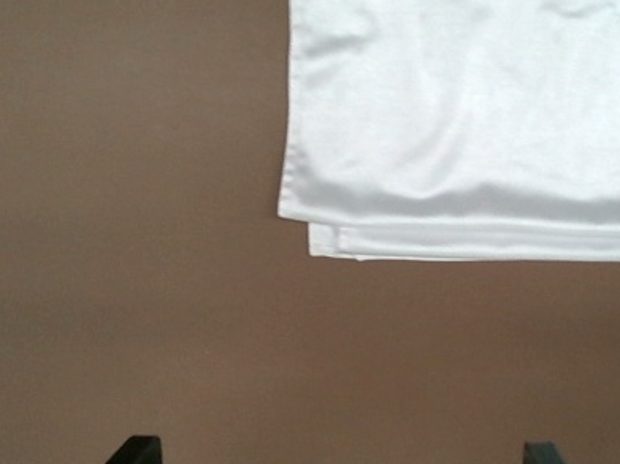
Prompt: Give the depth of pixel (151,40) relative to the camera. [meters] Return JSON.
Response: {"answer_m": 0.592}

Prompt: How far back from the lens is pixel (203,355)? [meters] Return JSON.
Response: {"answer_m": 0.630}

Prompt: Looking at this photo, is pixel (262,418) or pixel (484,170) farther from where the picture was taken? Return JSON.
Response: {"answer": "pixel (262,418)"}

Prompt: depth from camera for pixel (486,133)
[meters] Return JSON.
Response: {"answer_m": 0.536}

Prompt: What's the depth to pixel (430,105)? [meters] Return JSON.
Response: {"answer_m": 0.543}

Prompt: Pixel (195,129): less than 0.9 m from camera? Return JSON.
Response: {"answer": true}

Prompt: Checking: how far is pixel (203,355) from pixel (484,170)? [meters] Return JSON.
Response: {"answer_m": 0.330}

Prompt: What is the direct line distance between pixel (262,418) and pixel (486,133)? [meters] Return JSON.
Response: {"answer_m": 0.356}

